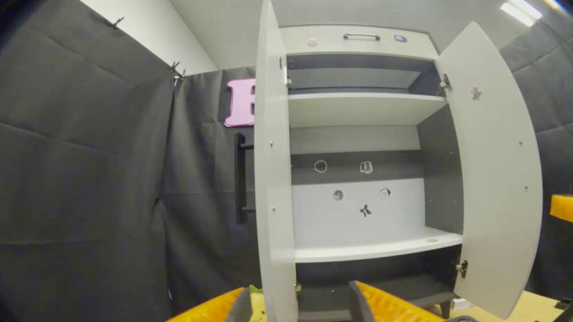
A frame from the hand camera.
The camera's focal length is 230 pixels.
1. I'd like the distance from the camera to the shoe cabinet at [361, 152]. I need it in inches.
31.2 in.
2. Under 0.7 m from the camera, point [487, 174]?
Yes.
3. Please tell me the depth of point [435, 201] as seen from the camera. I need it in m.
0.651 m.
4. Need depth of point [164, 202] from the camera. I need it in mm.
1029 mm.
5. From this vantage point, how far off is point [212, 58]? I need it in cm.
255.4 cm.
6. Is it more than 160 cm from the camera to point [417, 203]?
No.
